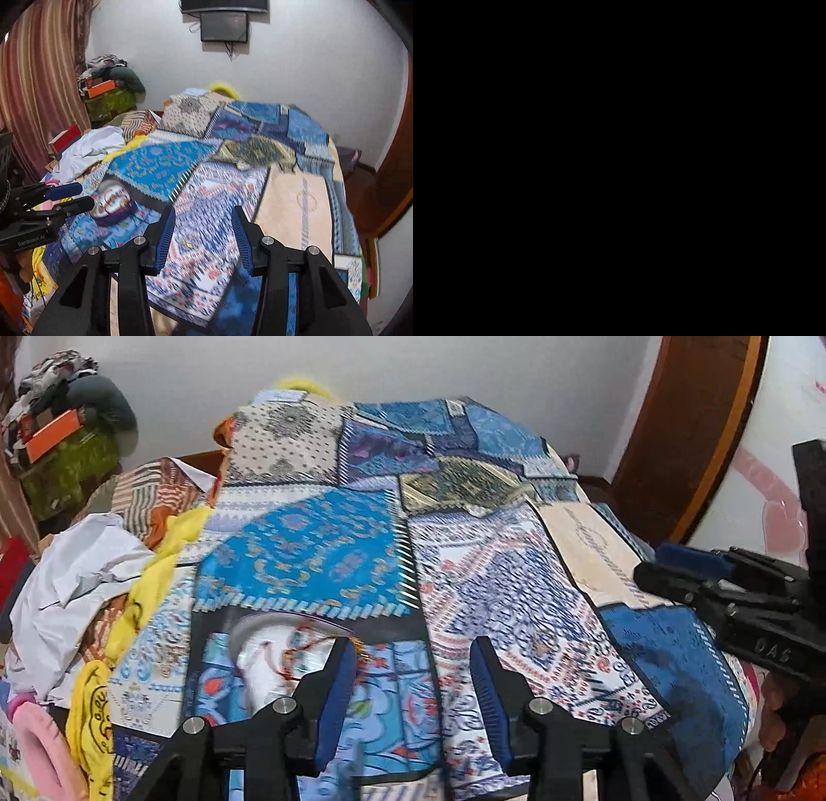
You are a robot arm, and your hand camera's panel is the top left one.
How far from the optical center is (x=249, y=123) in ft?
2.120

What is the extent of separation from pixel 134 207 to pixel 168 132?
1.354 ft

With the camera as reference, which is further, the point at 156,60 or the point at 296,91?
the point at 156,60

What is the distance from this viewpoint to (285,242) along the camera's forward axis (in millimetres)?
207

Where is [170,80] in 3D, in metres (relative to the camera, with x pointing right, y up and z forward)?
(-0.312, 0.912, 1.415)

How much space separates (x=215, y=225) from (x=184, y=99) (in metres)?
0.592

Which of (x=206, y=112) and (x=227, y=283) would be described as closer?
(x=227, y=283)

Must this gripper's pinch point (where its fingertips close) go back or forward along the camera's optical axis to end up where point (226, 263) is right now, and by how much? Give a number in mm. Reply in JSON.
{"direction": "forward", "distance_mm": 53}

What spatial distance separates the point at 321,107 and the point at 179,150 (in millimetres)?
1420

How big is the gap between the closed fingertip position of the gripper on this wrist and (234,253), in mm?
107

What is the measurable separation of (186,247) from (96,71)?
178.2 centimetres

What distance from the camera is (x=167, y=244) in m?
0.089

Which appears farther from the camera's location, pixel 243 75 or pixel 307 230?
pixel 243 75

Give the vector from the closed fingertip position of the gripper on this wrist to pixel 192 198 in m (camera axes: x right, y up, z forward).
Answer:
(-0.020, -0.018, 0.189)

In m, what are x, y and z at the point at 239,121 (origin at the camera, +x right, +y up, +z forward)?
(0.163, 0.211, 0.645)

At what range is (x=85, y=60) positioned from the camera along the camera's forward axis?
1249 mm

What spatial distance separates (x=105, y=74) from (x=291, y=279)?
5.958 feet

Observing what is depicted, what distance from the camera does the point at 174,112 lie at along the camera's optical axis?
648 mm

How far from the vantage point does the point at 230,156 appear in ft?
1.461

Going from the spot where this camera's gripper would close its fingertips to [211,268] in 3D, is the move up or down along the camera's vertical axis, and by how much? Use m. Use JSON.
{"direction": "down", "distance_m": 0.088}

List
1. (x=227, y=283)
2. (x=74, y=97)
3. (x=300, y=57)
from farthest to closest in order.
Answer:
(x=74, y=97), (x=300, y=57), (x=227, y=283)

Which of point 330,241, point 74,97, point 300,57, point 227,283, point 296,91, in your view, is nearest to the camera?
point 227,283

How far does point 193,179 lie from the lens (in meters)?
0.348

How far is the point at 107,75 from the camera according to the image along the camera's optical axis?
3.794 feet

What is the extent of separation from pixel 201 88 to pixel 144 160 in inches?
49.73

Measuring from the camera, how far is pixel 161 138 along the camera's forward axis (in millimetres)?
620

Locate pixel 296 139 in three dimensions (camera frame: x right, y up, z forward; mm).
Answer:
(392, 129, 562)
